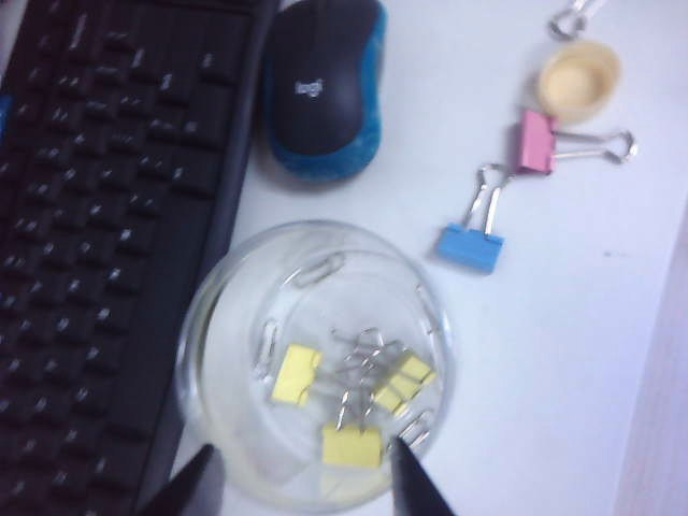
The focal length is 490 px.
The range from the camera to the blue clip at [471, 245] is 0.214 meters.
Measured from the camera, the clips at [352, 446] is 0.217 meters away.
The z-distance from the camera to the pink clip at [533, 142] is 0.213 meters.
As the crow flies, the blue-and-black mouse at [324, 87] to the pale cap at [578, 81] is 0.112 meters.
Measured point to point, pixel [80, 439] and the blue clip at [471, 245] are 0.199 meters apart.
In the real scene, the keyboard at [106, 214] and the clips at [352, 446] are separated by 0.160 meters, point to point.
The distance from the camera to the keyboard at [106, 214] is 0.239 meters.
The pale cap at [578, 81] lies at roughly 0.215 meters from the camera.
